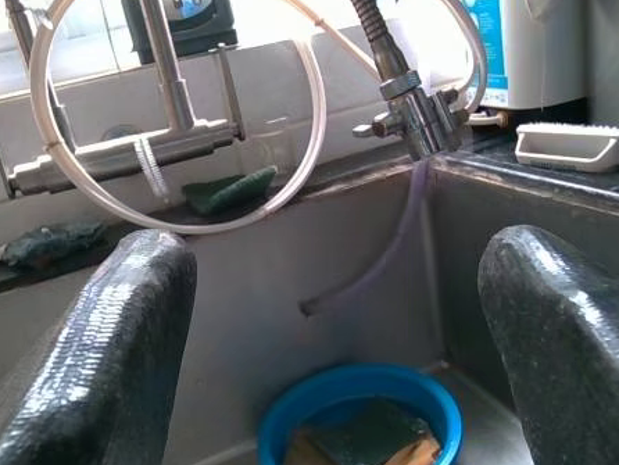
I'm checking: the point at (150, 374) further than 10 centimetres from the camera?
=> No
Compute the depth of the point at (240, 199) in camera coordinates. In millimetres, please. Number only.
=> 445
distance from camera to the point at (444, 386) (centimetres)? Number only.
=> 51.9
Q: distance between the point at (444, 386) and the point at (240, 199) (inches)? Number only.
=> 10.4
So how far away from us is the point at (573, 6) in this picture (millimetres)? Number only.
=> 402
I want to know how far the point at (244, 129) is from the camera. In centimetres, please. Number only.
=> 46.4
